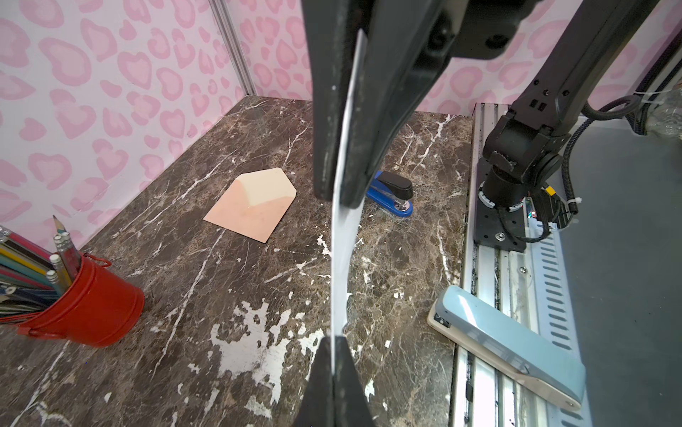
**The red pencil bucket seen at x=88, y=307 stays where it is. Does the pale blue stapler need to be moved left or right to reach it? Format: JSON**
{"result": "left"}

**The envelope is where the red pencil bucket seen at x=88, y=307 has to end up. Which way does it move, left or right? Format: JSON**
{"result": "right"}

**As the frame is displayed, does the envelope sit down or up from the pale blue stapler? Format: JSON**
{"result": "up"}

**Relative to the photo, should the envelope be pushed down or up so it arrives at the red pencil bucket seen at x=88, y=307? Format: JSON**
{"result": "down"}

**Would a robot that picked up the envelope and carried it to the red pencil bucket seen at x=88, y=307 need to move it farther from the camera or closer to the camera? Format: JSON**
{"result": "closer"}

**Is it true that advancing the gripper 80 mm would make its fingertips overshoot the pale blue stapler? Format: JSON**
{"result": false}

